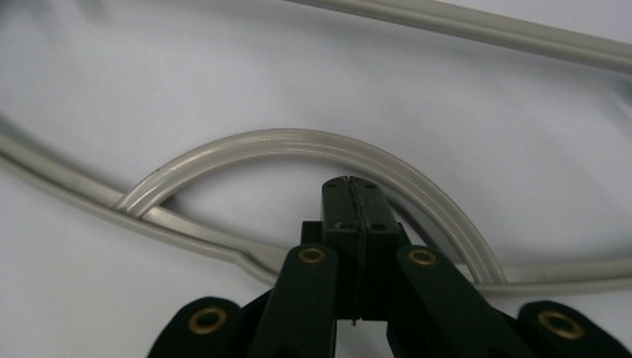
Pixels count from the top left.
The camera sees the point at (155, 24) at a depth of 13.8 centimetres.
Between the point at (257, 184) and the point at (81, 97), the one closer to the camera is the point at (257, 184).
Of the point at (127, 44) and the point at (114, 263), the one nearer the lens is the point at (114, 263).
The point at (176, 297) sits 9.6 centimetres from the camera.
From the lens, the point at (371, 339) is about 9.3 centimetres away.
